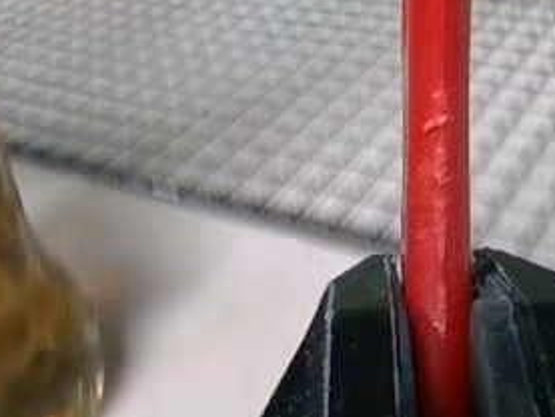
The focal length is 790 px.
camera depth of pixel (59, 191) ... 25.4cm
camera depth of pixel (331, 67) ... 28.6cm
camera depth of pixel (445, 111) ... 7.8cm
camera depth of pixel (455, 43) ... 7.8cm
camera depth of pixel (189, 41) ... 32.4cm
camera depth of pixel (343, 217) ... 21.9cm
